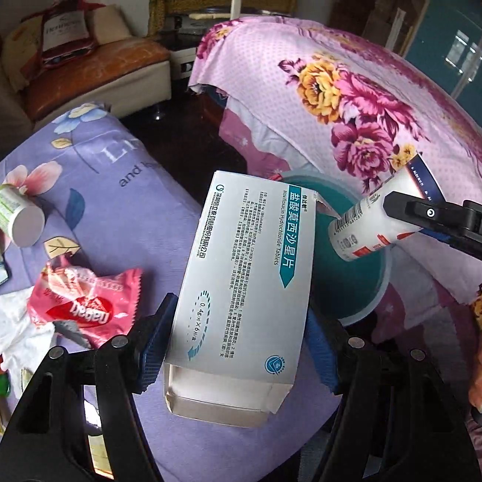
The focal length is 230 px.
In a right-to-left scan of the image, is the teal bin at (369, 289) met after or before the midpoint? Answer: before
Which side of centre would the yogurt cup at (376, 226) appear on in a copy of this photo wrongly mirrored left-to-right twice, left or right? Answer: right
